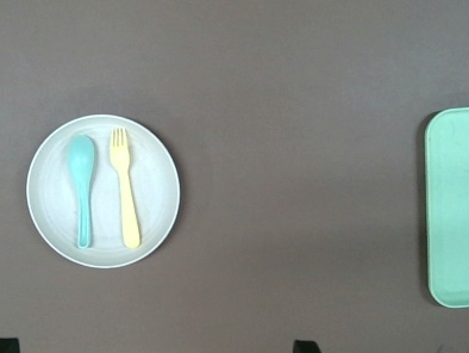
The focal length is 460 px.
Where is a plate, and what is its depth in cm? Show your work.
Location: (152, 173)
Edges: (26, 191), (180, 191)
Apparent size = 180 − 26 = 154 px
True size ≈ 20.1 cm
Depth = focal length × true size / apparent size = 460 × 20.1 / 154 = 60.0 cm
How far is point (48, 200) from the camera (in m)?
0.615
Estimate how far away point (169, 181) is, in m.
0.606
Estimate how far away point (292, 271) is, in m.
0.622
